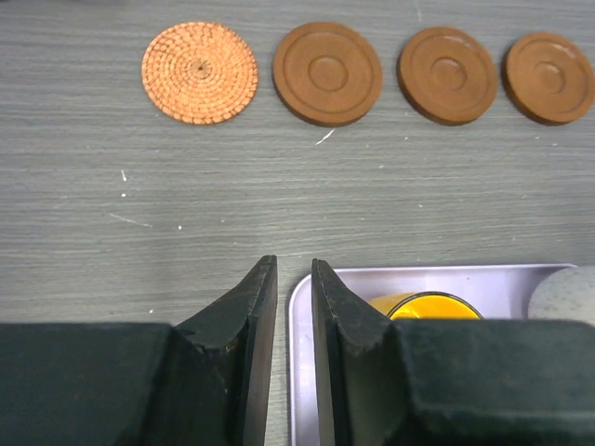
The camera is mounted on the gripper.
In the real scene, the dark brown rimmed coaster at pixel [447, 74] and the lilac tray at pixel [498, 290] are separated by 23cm, point to point.
